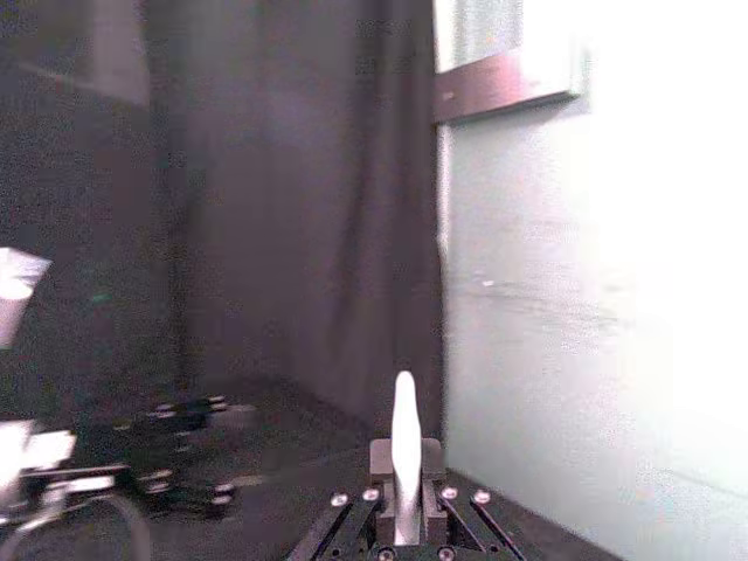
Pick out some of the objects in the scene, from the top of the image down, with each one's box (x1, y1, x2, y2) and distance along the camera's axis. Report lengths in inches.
black curtain: [143, 0, 443, 435], 32.2 in
black curtain: [0, 0, 178, 427], 26.7 in

